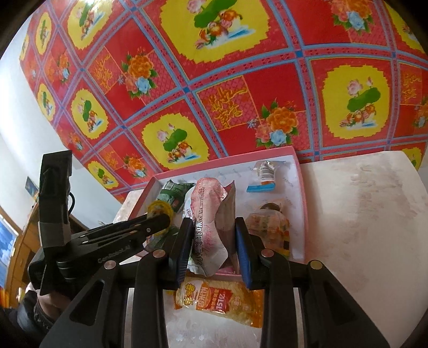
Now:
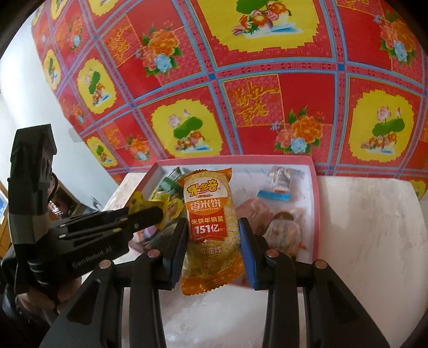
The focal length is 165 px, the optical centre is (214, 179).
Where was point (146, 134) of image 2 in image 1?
[140, 152]
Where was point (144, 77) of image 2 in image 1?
[129, 100]
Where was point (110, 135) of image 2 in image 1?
[108, 157]
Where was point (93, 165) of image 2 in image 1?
[96, 189]
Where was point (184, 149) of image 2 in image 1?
[176, 160]
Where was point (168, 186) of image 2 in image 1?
[167, 196]
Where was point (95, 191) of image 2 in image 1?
[101, 214]
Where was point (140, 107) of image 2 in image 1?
[130, 128]
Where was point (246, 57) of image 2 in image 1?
[211, 66]
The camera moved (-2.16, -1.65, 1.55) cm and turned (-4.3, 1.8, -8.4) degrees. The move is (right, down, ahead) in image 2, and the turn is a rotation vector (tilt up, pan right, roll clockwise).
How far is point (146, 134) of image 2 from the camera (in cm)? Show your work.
Same point in image 1: (140, 152)
Lens distortion: too large to triangulate
Depth ≈ 27.6 cm
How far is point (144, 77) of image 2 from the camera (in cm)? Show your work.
Same point in image 1: (129, 100)
Lens distortion: too large to triangulate
Depth ≈ 18.6 cm
